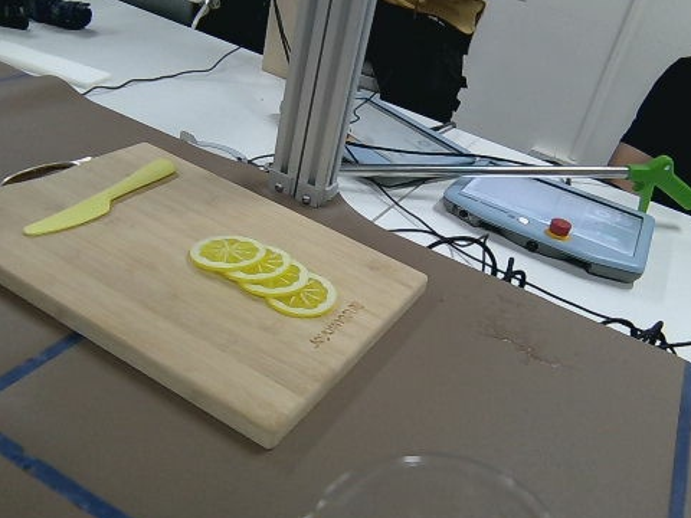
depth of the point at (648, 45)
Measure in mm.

approximately 2195 mm

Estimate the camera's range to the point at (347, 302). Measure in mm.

approximately 521 mm

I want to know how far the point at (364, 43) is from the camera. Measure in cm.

approximately 60.3 cm

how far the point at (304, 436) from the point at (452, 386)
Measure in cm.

approximately 12.8 cm

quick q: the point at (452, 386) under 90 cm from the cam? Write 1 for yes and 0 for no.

1

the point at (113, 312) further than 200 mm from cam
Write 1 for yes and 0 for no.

1

